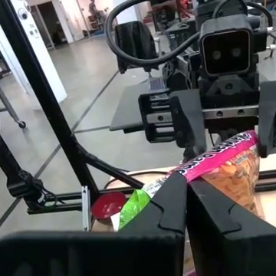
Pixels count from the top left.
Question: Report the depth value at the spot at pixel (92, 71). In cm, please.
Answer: About 576.9 cm

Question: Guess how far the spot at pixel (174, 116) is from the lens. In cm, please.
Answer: About 24.3 cm

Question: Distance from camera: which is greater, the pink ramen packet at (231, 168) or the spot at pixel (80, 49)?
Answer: The spot at pixel (80, 49)

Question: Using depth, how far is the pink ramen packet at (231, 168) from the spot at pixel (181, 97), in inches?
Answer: About 5.1 in

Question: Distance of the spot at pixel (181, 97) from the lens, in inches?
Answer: About 9.2 in

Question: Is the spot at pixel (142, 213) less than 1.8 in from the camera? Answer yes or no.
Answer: No

